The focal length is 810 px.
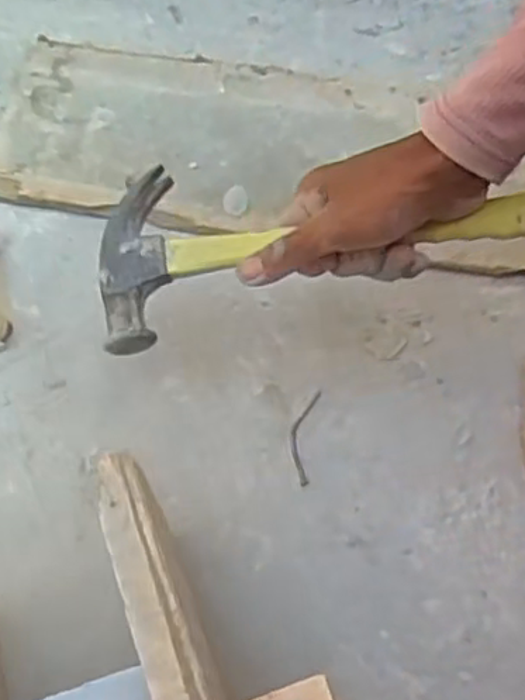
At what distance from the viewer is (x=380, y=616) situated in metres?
0.520

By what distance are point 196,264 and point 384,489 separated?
0.207m

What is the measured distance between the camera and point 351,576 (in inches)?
20.99

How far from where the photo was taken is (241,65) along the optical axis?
72.4 cm

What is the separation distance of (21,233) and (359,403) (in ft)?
0.988

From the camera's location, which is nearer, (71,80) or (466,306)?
(466,306)

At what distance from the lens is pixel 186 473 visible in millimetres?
569

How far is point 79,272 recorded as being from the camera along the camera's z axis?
2.128 ft

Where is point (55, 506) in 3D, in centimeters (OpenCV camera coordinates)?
(-14.4, 11.1, 56.2)

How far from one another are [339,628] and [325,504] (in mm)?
87

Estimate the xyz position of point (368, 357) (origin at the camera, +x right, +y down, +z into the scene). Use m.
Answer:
(0.080, 0.007, 0.610)

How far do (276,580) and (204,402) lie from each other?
144 millimetres

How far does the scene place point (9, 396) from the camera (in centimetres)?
60.1

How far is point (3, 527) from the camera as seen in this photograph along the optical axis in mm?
556

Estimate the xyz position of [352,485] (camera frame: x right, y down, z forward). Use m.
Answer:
(0.065, 0.098, 0.566)

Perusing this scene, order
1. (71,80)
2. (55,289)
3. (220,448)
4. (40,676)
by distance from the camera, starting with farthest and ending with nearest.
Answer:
(71,80) > (55,289) > (220,448) > (40,676)

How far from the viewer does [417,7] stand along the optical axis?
792 mm

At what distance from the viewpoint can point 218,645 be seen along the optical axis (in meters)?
0.506

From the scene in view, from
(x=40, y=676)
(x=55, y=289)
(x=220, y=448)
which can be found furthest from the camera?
(x=55, y=289)

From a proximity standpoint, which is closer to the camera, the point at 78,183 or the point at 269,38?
the point at 78,183

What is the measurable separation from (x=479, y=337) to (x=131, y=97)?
0.351 meters

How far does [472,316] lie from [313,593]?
252 mm

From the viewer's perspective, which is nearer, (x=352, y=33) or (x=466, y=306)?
(x=466, y=306)
